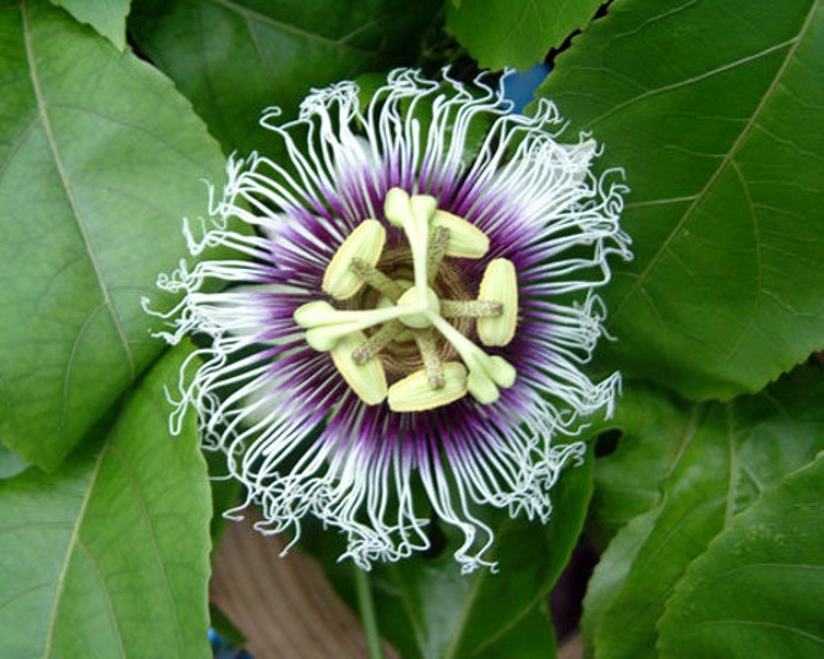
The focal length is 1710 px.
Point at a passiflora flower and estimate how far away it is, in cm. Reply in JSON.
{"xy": [402, 312], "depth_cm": 21.6}
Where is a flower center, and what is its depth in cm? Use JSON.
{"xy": [414, 312], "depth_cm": 21.6}
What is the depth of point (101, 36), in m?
0.229
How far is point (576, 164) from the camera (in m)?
0.225
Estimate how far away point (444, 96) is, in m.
0.234
